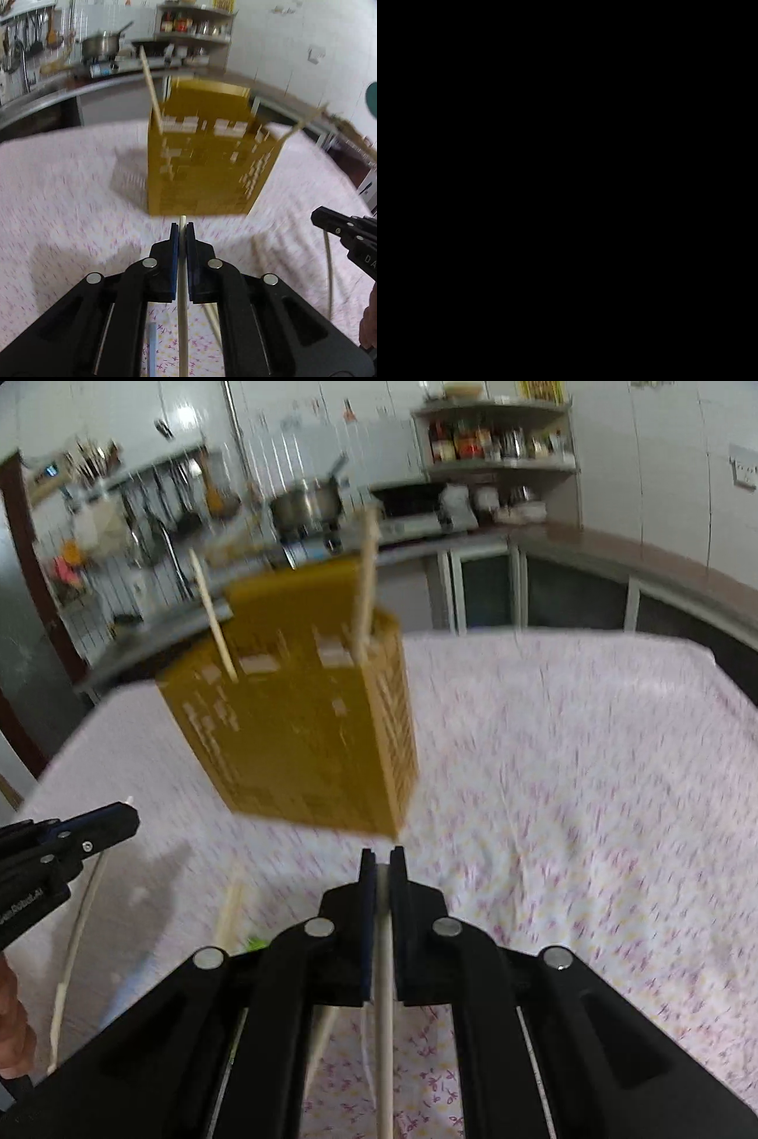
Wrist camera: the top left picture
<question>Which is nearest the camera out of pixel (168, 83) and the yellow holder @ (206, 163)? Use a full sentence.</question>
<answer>Between pixel (168, 83) and the yellow holder @ (206, 163), the one that comes first in depth is the yellow holder @ (206, 163).</answer>
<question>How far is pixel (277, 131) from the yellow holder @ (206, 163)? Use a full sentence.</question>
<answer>The estimated distance from the yellow holder @ (206, 163) to pixel (277, 131) is 18.2 in.</answer>
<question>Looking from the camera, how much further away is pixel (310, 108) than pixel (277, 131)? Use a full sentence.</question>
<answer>Seen from the camera, pixel (310, 108) lies further off than pixel (277, 131) by about 19.8 in.</answer>
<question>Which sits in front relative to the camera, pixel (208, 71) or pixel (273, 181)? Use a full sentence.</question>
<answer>When pixel (208, 71) and pixel (273, 181) are compared by distance to the camera, the closer is pixel (273, 181).</answer>
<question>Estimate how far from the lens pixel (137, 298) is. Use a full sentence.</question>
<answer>By my estimate, pixel (137, 298) is 2.2 in from the camera.</answer>
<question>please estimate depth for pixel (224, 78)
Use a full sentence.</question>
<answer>Relative to the camera, pixel (224, 78) sits at a depth of 42.9 in.</answer>
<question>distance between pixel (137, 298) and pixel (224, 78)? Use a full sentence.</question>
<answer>Measured point to point, pixel (137, 298) and pixel (224, 78) are 53.2 in apart.</answer>
